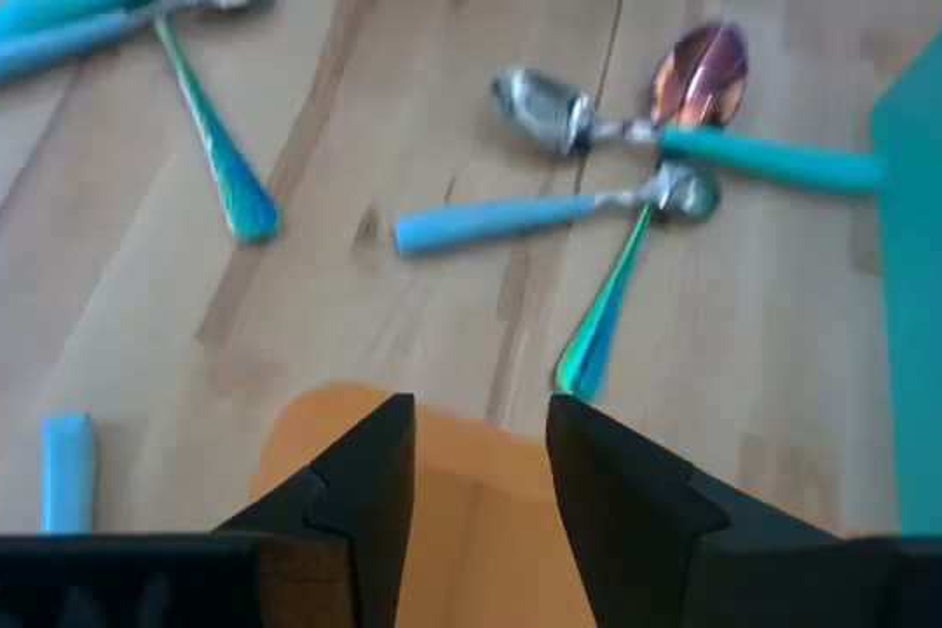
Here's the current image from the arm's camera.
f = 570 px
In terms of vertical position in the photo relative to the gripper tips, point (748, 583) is further down.
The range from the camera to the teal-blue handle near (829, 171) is 10 inches.
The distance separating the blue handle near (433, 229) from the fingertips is 5 inches.
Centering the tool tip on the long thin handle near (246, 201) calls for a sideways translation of 3 inches to the left.
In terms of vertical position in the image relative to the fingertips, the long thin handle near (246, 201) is further up.
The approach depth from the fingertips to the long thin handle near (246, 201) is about 5 inches.
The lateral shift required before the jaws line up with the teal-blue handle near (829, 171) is 7 inches to the right.
